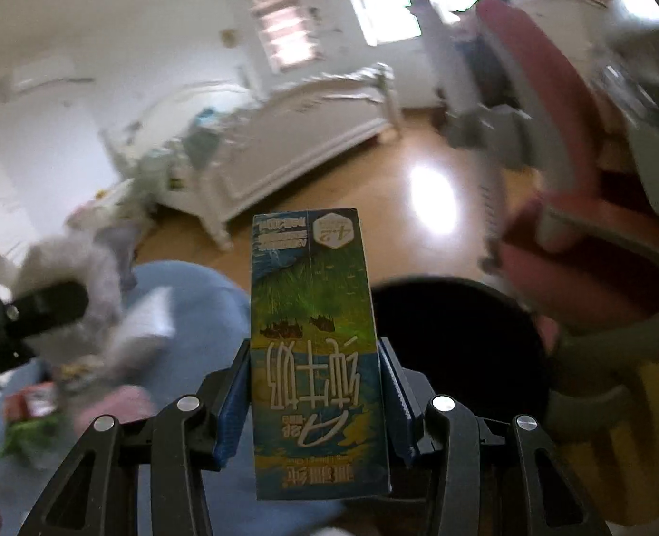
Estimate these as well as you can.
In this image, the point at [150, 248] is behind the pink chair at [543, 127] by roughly 187.9 cm.
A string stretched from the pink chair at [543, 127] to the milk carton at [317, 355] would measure 35.8 cm.
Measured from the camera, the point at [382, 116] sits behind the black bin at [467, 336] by 191.0 cm.
